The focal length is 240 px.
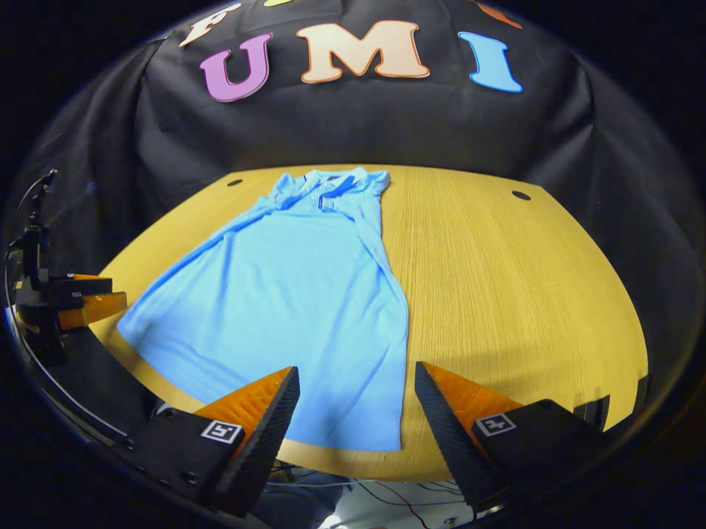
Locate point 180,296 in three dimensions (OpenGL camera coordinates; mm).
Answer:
(-253, -51, -274)

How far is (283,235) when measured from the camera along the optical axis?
36.9 centimetres

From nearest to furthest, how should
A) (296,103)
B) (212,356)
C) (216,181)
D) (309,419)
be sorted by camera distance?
(309,419), (212,356), (296,103), (216,181)

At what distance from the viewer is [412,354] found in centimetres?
19.7

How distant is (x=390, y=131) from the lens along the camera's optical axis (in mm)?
576

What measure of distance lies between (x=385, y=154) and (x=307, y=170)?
0.243 metres

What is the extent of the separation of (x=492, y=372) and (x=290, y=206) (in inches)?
17.67

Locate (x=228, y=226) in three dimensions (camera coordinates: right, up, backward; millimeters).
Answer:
(-234, 82, -394)

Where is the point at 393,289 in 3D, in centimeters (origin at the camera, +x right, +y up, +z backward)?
(4.4, -3.2, -25.7)

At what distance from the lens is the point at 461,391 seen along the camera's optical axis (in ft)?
0.317

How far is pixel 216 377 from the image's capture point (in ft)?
0.603

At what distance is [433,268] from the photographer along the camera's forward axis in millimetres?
285

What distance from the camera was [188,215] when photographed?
495mm

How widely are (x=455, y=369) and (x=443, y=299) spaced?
0.093m

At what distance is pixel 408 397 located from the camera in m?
0.164

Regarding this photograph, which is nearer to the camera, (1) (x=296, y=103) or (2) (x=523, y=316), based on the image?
(2) (x=523, y=316)

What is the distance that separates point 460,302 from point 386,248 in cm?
13.5

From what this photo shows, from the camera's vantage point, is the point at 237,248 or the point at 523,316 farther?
the point at 237,248

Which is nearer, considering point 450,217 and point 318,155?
point 450,217

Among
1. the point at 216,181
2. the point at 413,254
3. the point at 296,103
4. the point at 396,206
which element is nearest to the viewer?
the point at 413,254

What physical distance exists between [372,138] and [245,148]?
1.448 feet

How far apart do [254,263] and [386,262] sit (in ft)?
0.610

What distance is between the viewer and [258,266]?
1.022 ft
